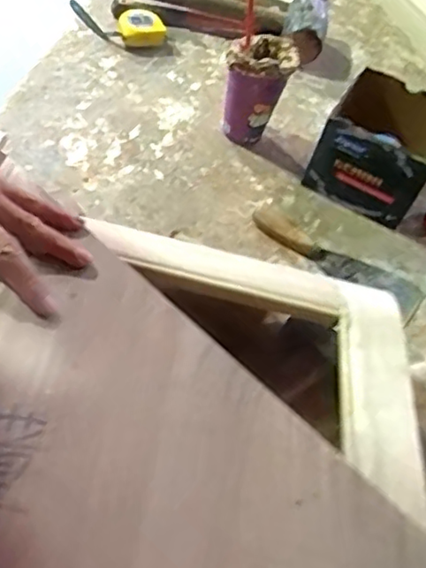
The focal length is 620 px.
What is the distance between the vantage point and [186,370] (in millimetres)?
433

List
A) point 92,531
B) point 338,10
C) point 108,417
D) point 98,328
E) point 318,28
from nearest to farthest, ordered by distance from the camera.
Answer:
point 92,531 < point 108,417 < point 98,328 < point 318,28 < point 338,10

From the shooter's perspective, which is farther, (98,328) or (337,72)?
(337,72)

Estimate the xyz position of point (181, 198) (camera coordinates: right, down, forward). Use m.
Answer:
(-0.038, -0.104, 0.739)

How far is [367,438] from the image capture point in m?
0.444

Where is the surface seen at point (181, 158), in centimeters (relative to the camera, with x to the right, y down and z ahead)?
(-4.0, -16.0, 77.7)

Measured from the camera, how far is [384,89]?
2.485 feet

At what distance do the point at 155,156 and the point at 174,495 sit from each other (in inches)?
19.00

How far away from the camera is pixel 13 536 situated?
0.342 m

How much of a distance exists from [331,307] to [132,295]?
0.543 feet

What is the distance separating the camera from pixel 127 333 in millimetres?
444

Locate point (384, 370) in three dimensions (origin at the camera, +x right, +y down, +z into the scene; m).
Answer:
(0.126, 0.062, 0.484)

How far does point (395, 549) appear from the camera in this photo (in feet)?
1.242

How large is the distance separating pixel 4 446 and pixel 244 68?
1.620ft

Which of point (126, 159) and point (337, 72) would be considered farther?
point (337, 72)

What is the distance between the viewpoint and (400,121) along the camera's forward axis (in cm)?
76.4

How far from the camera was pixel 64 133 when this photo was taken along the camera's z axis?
759 mm

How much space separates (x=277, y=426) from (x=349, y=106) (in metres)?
0.518

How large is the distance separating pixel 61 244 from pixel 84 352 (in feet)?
0.313

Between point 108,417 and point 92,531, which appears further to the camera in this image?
point 108,417

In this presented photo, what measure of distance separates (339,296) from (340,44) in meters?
0.578

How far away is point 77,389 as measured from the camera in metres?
0.407

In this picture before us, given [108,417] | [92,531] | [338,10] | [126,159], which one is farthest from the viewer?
[338,10]
